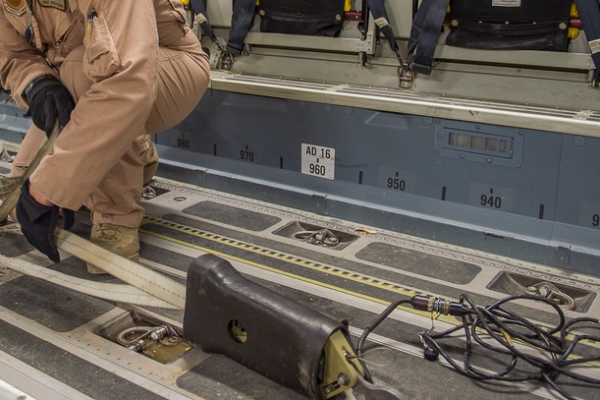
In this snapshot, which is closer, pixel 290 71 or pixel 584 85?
pixel 584 85

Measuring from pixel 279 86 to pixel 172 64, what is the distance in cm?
89

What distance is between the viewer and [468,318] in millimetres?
2667

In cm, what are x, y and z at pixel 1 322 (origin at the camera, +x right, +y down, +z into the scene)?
(-110, 45, 258)

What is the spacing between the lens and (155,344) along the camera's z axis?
252cm

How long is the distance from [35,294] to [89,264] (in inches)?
10.2

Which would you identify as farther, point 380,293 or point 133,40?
point 380,293

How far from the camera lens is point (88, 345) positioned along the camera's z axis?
2.46 m

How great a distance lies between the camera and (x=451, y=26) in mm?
3677

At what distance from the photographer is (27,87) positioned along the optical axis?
2.97m

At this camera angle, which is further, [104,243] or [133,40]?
[104,243]

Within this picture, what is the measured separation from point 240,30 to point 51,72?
1493mm

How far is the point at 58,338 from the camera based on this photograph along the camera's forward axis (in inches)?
98.1

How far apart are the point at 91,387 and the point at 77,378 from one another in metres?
0.08

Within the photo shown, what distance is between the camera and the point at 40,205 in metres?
2.59

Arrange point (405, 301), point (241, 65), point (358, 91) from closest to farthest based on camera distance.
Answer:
1. point (405, 301)
2. point (358, 91)
3. point (241, 65)

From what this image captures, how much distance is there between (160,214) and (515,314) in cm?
187

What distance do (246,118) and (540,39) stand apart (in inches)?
62.3

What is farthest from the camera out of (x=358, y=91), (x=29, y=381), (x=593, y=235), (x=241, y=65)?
(x=241, y=65)

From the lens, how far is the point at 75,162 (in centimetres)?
248

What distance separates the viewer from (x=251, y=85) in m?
3.89

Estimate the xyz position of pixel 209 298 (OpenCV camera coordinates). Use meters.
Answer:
(-0.30, 0.32, 2.34)

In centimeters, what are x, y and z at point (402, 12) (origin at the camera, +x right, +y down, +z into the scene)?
(56, -103, 388)
